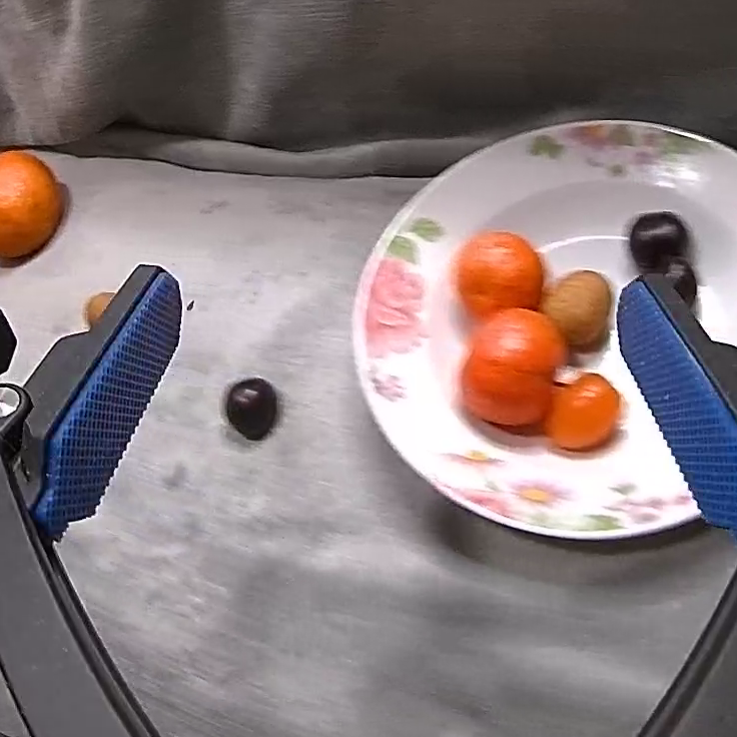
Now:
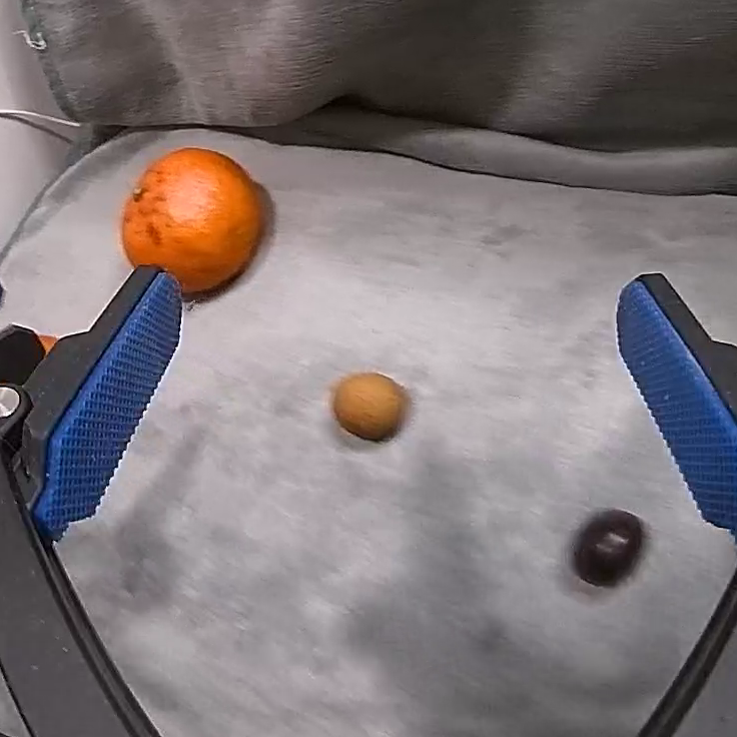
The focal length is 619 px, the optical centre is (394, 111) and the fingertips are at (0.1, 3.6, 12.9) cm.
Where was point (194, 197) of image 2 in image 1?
[11, 181]
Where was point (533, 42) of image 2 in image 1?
[231, 68]
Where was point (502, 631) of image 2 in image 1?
[184, 475]
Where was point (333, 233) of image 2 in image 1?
[105, 212]
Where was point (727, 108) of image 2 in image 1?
[360, 107]
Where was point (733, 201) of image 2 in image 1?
[385, 180]
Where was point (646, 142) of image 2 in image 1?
[322, 142]
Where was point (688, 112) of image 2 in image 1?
[337, 113]
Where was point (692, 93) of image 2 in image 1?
[332, 96]
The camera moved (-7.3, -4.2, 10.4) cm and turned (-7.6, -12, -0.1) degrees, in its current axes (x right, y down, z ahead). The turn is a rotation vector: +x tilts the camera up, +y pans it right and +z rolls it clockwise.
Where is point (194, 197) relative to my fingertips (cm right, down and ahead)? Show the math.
Same point in image 1: (11, 181)
Lens distortion: too large to triangulate
Depth ≈ 26.5 cm
Right of the camera ≈ -8.9 cm
Down from the camera ≈ 3.9 cm
From the fingertips = (right, down, depth) - fingertips = (-8.9, 3.9, 26.5) - (0.1, 3.6, 12.9) = (-9.0, 0.3, 13.6) cm
Is that point where the fingertips would close? no
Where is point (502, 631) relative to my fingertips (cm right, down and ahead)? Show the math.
Same point in image 1: (184, 475)
Lens distortion: too large to triangulate
Depth ≈ 13.8 cm
Right of the camera ≈ 3.3 cm
Down from the camera ≈ 16.1 cm
From the fingertips = (right, down, depth) - fingertips = (3.3, 16.1, 13.8) - (0.1, 3.6, 12.9) = (3.2, 12.5, 0.9) cm
Is that point where the fingertips would close? no
